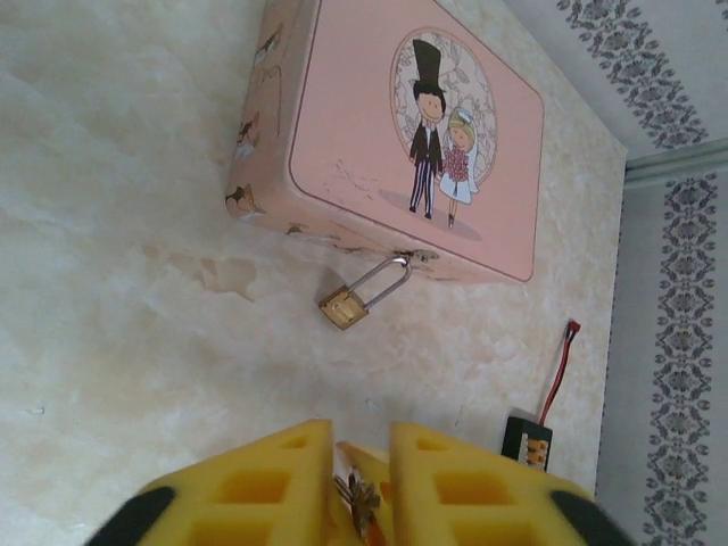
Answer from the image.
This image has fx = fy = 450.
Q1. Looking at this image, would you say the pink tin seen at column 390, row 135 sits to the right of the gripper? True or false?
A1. true

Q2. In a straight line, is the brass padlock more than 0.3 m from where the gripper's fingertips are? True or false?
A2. false

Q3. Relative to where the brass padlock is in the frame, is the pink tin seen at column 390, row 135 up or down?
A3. up

